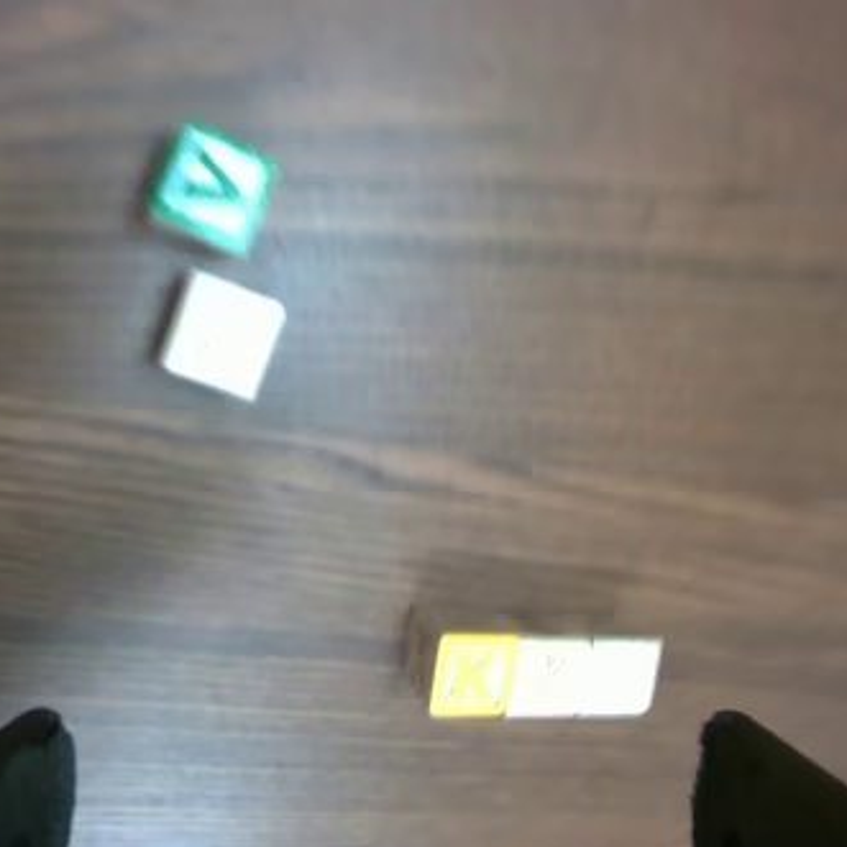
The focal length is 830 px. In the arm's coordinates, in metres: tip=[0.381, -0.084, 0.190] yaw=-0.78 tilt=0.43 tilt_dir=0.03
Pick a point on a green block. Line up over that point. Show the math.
Green block: at (218, 177)
Where the gripper would land: (191, 476)
Offset right in the picture ≈ 0.006 m
Offset up in the picture ≈ 0.093 m
Picture right, in the arm's axes = (cos(yaw), sin(yaw)) = (cos(-0.78), sin(-0.78)) = (0.711, -0.703)
Picture up, in the arm's axes = (-sin(yaw), cos(yaw)) = (0.703, 0.711)
Move = offset right × picture right + offset up × picture up = 0.006 × (0.711, -0.703) + 0.093 × (0.703, 0.711) = (0.070, 0.062) m
Target = tip + move = (0.381, -0.084) + (0.070, 0.062) = (0.451, -0.022) m
Distance to move = √(0.070² + 0.062²) = 0.094 m
Lined up to begin with (within 0.02 m)? 0.094 ≥ 0.02, so no
